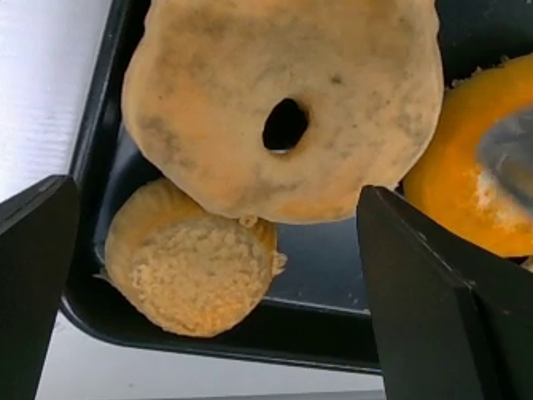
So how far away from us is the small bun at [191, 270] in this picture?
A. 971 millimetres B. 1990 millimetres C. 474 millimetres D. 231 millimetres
D

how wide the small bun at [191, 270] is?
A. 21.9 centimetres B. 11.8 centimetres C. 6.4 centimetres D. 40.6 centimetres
C

